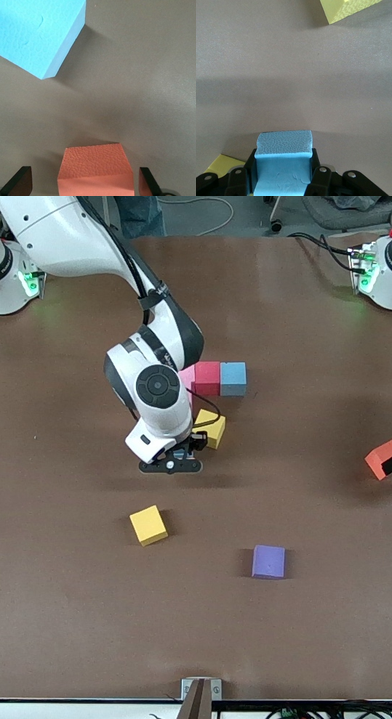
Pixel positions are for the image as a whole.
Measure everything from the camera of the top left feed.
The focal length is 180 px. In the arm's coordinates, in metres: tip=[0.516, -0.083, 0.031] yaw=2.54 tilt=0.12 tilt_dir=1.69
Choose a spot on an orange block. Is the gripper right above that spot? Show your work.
Orange block: pixel (95, 182)
Where the gripper would land: (85, 177)
Offset right in the image ≈ 0.008 m
Offset up in the image ≈ 0.009 m, after correcting for the viewing angle (in raw pixels, the point is below the landing spot)
Image right, in the arm's axes = (cos(yaw), sin(yaw)) = (cos(2.54), sin(2.54)) = (-0.824, 0.566)
Image up, in the arm's axes = (-sin(yaw), cos(yaw)) = (-0.566, -0.824)
Move = offset right * image right + offset up * image up = 0.008 * (-0.824, 0.566) + 0.009 * (-0.566, -0.824) = (-0.012, -0.003) m
Goal = tip + move = (0.516, -0.083) + (-0.012, -0.003) = (0.504, -0.086) m
Distance to move = sqrt((-0.012)^2 + (-0.003)^2) = 0.012 m
Lined up (within 0.02 m)? 0.012 < 0.02, so yes
